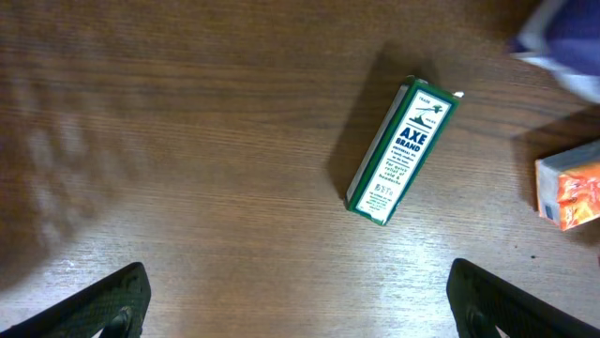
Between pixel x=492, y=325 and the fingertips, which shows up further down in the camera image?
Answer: Pixel x=492, y=325
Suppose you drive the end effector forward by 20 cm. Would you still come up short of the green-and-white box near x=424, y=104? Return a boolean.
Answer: False
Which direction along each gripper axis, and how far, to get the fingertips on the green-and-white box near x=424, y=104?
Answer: 7.4 cm to the right, 2.8 cm up, 10.8 cm forward
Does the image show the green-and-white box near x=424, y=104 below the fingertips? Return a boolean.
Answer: False
